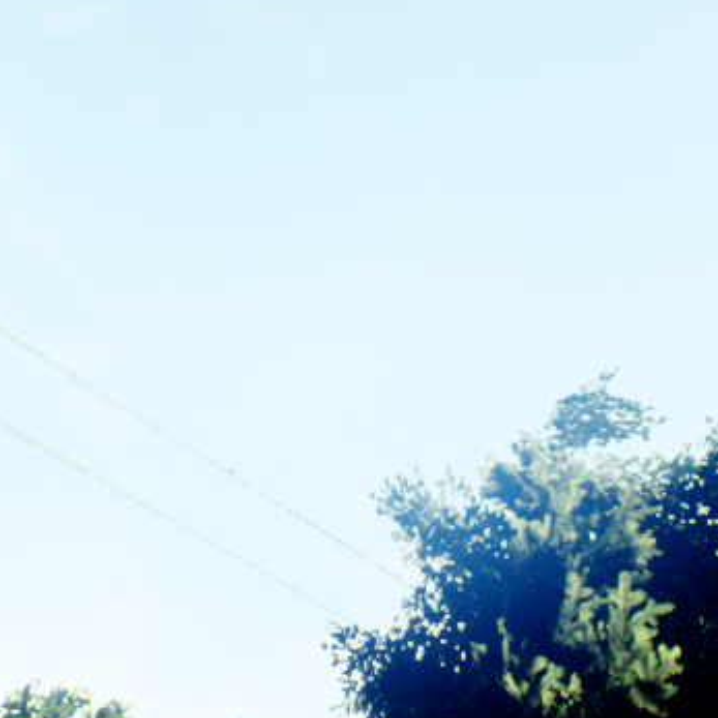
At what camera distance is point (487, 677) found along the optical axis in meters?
7.43

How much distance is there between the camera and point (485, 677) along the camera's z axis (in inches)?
293

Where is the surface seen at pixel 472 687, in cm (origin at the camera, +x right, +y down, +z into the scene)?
(122, 358, 740)

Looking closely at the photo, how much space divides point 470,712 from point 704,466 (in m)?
6.53

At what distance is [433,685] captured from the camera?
7.81 meters

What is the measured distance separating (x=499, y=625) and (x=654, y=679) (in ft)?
5.58

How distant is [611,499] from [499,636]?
6.24 meters

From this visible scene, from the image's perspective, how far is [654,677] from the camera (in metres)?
7.44

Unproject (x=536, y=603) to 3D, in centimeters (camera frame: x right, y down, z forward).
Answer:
(230, 318, 889)

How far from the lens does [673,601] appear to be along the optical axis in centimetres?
1033

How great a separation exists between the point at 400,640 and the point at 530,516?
4.76 metres

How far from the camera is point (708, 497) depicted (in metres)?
11.6

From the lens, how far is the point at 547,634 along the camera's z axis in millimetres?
8637

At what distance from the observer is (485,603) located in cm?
829

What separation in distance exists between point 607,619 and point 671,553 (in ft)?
14.2

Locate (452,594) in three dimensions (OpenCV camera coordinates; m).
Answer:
(1.28, 3.30, 9.48)

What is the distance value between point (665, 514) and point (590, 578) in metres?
3.16

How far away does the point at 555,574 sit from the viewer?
331 inches
